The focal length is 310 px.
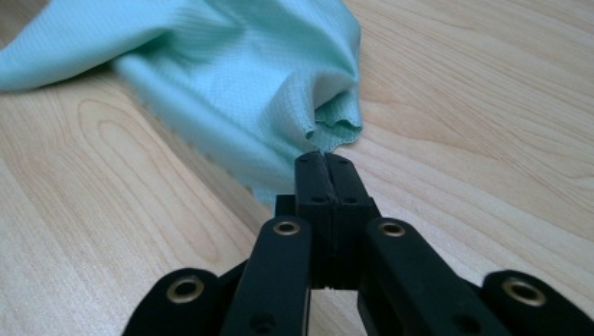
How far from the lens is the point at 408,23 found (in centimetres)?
22.3

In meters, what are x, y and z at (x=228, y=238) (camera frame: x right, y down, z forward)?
(-0.030, 0.031, 0.136)

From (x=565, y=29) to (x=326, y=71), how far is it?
20.0 cm

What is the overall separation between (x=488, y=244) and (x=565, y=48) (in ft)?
0.56

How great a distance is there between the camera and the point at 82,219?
5.46 inches

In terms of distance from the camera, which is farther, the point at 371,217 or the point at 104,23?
the point at 104,23

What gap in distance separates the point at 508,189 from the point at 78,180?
0.21m

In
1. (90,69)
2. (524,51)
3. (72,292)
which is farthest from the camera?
(524,51)

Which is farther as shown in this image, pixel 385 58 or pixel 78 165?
pixel 385 58

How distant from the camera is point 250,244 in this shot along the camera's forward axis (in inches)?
5.31

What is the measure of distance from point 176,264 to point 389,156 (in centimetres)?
11.3

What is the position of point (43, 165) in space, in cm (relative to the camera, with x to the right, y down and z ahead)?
(-12.5, -0.1, 15.3)

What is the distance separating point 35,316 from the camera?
0.12 m

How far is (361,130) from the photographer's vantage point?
169 millimetres

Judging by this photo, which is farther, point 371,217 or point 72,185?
point 72,185

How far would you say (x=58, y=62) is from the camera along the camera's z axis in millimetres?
170

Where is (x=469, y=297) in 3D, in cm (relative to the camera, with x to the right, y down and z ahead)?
(2.9, 2.2, 5.3)

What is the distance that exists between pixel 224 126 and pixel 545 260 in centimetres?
15.3

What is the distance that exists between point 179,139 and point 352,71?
0.10 meters

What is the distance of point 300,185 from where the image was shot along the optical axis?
0.09m

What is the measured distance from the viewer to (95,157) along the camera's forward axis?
156mm

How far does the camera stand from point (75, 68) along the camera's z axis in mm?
175

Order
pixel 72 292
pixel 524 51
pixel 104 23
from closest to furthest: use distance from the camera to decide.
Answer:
pixel 72 292 → pixel 104 23 → pixel 524 51
